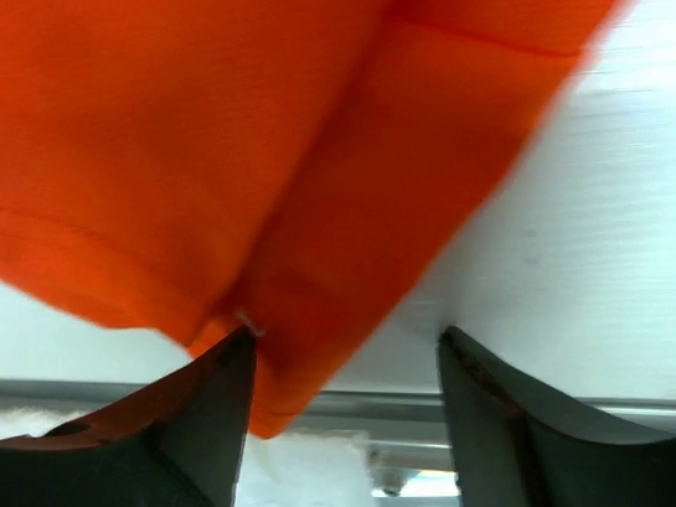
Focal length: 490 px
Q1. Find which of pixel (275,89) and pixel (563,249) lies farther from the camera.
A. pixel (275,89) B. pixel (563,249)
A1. B

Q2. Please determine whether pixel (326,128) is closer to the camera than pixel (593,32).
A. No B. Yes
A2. A

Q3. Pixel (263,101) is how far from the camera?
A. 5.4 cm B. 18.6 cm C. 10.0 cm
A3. C

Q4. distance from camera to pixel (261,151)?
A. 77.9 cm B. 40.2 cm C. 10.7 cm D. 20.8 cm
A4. C

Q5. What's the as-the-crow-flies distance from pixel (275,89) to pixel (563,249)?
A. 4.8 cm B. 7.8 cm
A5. B

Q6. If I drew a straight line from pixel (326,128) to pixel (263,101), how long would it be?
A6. 1.4 cm.

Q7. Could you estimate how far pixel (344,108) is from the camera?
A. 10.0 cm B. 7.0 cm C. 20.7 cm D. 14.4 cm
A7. A

